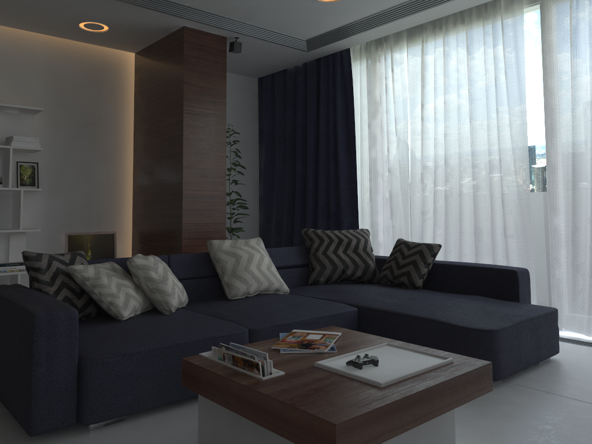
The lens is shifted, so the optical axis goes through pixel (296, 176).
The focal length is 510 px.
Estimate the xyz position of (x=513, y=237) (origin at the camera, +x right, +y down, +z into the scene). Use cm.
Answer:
(169, 48, 398)

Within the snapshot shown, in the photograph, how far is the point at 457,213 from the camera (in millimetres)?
4375

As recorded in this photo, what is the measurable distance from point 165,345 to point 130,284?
0.66 m

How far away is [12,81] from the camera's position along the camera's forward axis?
15.4ft

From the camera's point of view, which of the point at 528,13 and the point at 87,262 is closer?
the point at 87,262

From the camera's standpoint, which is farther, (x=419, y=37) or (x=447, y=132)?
(x=419, y=37)

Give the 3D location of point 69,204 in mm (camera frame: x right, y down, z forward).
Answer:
(-2200, 277, 4952)

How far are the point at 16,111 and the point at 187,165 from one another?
164 centimetres

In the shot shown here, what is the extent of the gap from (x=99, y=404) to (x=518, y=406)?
182 centimetres

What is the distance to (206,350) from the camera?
7.88 ft

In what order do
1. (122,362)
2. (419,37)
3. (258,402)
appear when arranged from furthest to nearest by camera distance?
1. (419,37)
2. (122,362)
3. (258,402)

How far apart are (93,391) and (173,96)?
3070 millimetres

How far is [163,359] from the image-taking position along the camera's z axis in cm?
226

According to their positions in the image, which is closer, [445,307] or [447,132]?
[445,307]

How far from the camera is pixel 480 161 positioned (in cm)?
421

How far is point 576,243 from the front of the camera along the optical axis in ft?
11.6

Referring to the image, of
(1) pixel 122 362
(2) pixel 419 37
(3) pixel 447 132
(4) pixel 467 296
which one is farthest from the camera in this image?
(2) pixel 419 37

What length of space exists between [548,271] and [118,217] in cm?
401

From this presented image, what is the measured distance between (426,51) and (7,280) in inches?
169

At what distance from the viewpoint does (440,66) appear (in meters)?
4.56

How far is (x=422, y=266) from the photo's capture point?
367cm

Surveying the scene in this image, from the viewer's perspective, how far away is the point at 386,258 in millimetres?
4114

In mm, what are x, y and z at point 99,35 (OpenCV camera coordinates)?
(-1850, -1328, 4813)
